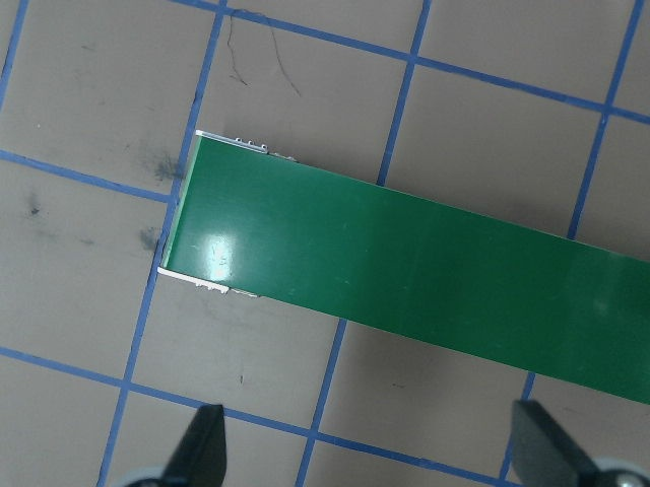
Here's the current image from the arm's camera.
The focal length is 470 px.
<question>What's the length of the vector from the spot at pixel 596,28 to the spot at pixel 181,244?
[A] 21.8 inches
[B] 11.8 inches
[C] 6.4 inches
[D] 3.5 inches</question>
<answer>A</answer>
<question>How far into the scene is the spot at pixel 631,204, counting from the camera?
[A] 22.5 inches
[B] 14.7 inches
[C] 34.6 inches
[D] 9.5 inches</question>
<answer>A</answer>
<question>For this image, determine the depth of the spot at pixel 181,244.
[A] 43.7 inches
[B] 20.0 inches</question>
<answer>B</answer>
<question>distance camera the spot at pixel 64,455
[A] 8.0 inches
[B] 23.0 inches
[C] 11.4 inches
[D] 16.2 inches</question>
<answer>B</answer>
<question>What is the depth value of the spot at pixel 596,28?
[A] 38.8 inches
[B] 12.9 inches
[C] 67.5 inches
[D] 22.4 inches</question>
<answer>D</answer>
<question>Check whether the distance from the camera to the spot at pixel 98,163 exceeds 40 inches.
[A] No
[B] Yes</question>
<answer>A</answer>
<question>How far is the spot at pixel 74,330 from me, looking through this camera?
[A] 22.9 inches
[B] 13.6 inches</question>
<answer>A</answer>
